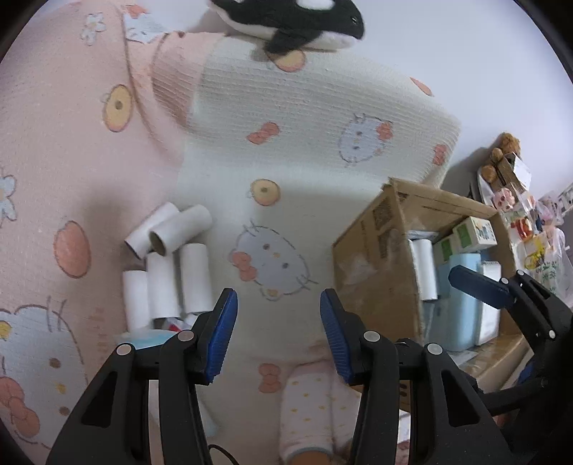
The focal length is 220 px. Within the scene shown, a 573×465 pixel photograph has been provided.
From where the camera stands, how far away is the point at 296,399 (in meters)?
0.27

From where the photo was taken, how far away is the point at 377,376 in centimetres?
5.5

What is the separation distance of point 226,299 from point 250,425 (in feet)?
1.01

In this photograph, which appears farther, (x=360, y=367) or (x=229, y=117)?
(x=229, y=117)

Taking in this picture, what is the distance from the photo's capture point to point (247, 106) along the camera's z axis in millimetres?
303

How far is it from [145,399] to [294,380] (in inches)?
11.65

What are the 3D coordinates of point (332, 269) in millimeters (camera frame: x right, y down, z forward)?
(87, 55, 375)

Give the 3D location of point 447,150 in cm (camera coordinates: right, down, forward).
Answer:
(39.2, -20.9, 38.2)

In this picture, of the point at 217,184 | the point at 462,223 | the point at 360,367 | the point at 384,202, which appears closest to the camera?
the point at 360,367

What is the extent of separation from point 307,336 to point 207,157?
366mm

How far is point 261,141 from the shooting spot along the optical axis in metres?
0.38

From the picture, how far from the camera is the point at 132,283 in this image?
0.900 feet

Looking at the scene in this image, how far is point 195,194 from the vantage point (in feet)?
1.30

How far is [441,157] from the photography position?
1.328 feet

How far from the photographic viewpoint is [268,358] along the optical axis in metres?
0.31

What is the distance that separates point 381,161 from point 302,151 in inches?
7.47

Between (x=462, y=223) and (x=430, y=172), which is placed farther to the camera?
(x=430, y=172)
